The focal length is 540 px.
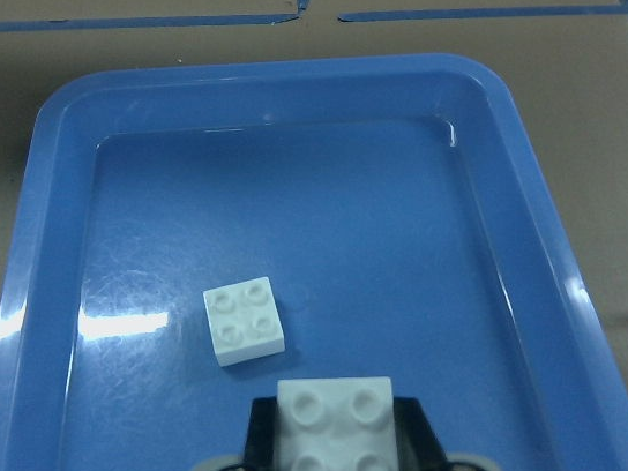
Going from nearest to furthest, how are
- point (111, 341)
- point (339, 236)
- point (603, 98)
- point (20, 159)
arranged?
point (111, 341) < point (339, 236) < point (20, 159) < point (603, 98)

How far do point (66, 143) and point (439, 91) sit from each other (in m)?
0.218

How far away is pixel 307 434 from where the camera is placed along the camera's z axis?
14.7 cm

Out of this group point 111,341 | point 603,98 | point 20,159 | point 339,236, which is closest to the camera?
point 111,341

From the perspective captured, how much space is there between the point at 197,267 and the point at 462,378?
143 millimetres

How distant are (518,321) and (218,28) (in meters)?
0.276

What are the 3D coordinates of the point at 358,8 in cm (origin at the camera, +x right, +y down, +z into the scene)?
(3.2, -16.5, 39.3)

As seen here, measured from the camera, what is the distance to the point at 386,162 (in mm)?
320

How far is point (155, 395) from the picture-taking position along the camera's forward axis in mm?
246

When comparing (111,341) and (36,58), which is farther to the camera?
(36,58)

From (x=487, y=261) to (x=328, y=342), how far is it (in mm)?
97

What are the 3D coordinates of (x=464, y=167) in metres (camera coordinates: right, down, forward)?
(0.088, -0.040, 0.319)

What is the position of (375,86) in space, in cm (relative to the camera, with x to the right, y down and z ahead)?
(3.7, -8.9, 32.1)

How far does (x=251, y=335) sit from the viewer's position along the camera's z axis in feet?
0.793

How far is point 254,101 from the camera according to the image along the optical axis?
32.0 centimetres

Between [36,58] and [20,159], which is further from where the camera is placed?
[36,58]

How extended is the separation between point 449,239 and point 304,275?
0.269 ft

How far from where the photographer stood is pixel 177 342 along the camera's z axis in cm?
25.9

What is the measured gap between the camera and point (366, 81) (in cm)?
31.9

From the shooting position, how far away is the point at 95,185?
11.98 inches

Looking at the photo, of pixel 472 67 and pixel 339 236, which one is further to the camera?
pixel 472 67

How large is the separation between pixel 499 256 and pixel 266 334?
0.131 metres

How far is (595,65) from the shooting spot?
369 mm
